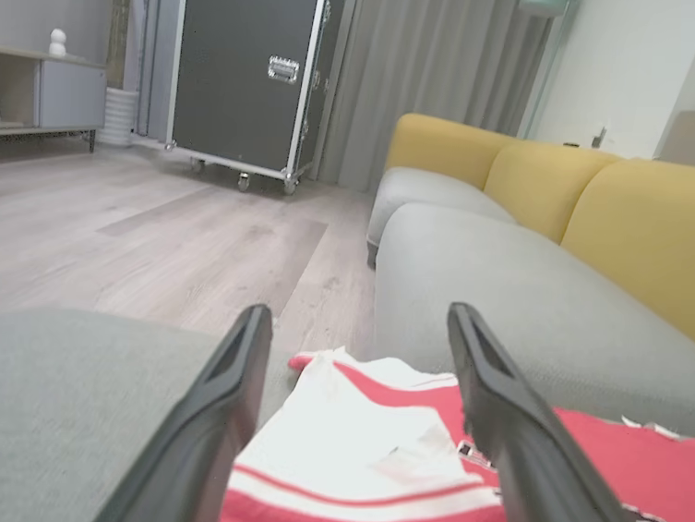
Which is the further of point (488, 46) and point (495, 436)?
point (488, 46)

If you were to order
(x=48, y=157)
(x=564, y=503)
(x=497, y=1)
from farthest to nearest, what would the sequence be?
(x=497, y=1) → (x=48, y=157) → (x=564, y=503)

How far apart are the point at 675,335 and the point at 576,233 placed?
79.0cm

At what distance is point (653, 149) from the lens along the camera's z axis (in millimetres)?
1698

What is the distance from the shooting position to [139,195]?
2.086 m

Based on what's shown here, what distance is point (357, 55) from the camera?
343.4 centimetres

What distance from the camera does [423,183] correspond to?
82.80 inches

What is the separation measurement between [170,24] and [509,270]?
336.9 centimetres

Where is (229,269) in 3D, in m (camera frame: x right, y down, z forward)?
(-0.394, 0.029, 1.514)

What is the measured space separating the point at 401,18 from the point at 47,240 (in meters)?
2.909

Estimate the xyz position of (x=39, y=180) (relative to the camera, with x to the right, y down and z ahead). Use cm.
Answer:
(-131.4, -34.2, 193.2)

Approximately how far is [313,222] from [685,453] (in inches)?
82.16

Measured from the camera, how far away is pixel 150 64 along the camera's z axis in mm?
3390

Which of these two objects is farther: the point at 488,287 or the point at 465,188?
the point at 465,188

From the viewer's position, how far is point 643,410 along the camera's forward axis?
1.884ft

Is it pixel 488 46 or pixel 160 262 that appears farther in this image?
pixel 488 46

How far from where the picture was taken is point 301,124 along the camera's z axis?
2499 millimetres

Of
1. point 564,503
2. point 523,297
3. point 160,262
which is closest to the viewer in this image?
point 564,503

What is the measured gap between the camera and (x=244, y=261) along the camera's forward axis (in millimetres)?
1607

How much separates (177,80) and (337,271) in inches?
59.28

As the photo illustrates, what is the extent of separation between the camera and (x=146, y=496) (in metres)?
0.061

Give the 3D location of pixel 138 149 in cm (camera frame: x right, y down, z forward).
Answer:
(-140.1, -75.0, 307.4)

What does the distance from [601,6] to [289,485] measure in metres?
3.132
